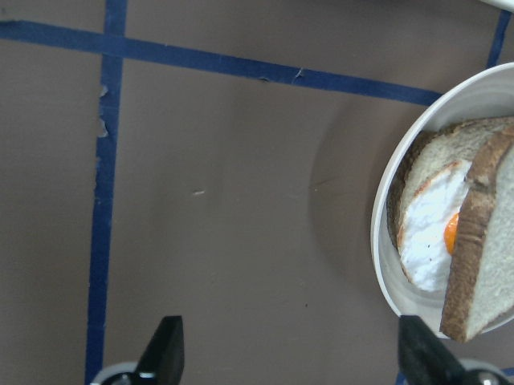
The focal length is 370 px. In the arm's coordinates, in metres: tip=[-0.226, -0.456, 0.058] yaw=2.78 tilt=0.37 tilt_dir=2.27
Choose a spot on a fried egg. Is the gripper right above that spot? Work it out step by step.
Fried egg: at (427, 232)
Where the gripper would land: (236, 249)
Error right in the picture: about 0.124 m
Error up in the picture: about 0.003 m
Picture right, in the arm's axes = (cos(yaw), sin(yaw)) = (cos(2.78), sin(2.78)) = (-0.935, 0.354)
Picture up, in the arm's axes = (-sin(yaw), cos(yaw)) = (-0.354, -0.935)
Move = error right * picture right + error up * picture up = 0.124 * (-0.935, 0.354) + 0.003 * (-0.354, -0.935) = (-0.117, 0.041) m
Target = tip + move = (-0.226, -0.456) + (-0.117, 0.041) = (-0.343, -0.415) m
Length of the move = sqrt((-0.117)^2 + 0.041^2) = 0.124 m
Lined up (within 0.02 m)? 0.124 >= 0.02, so no
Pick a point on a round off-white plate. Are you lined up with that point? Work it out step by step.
Round off-white plate: at (486, 95)
Where the gripper would land: (236, 249)
Error right in the picture: about 0.165 m
Error up in the picture: about 0.089 m
Picture right, in the arm's axes = (cos(yaw), sin(yaw)) = (cos(2.78), sin(2.78)) = (-0.935, 0.354)
Picture up, in the arm's axes = (-sin(yaw), cos(yaw)) = (-0.354, -0.935)
Move = error right * picture right + error up * picture up = 0.165 * (-0.935, 0.354) + 0.089 * (-0.354, -0.935) = (-0.186, -0.025) m
Target = tip + move = (-0.226, -0.456) + (-0.186, -0.025) = (-0.412, -0.481) m
Length of the move = sqrt((-0.186)^2 + (-0.025)^2) = 0.188 m
Lined up (within 0.02 m)? 0.188 >= 0.02, so no
